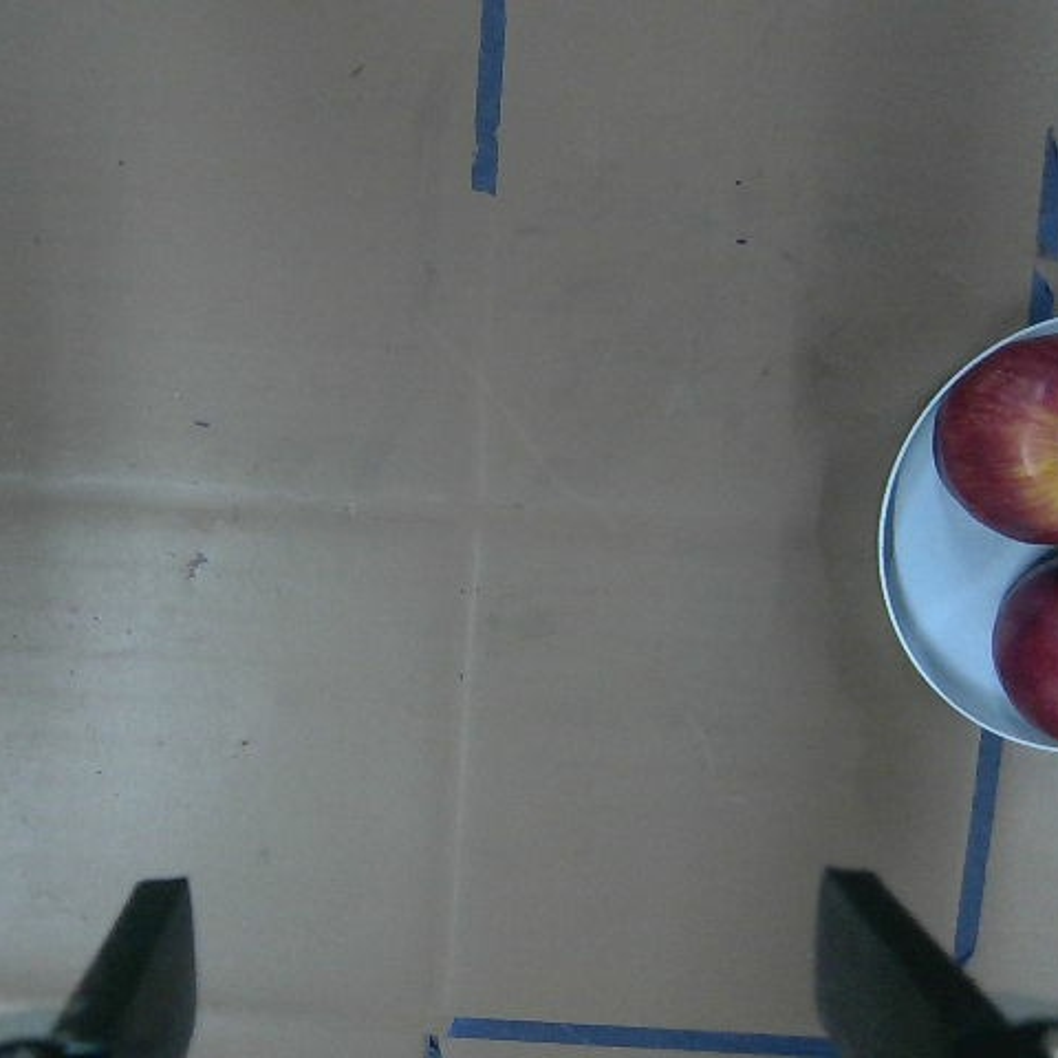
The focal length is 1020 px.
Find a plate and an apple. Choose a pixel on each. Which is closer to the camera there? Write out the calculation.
Plate: at (951, 571), depth ≈ 43.0 cm
Apple: at (1028, 428), depth ≈ 36.3 cm
Compare the depths: 36.3 < 43.0
Answer: apple
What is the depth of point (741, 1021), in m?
0.465
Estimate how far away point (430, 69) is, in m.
0.422
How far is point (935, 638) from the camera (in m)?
0.432
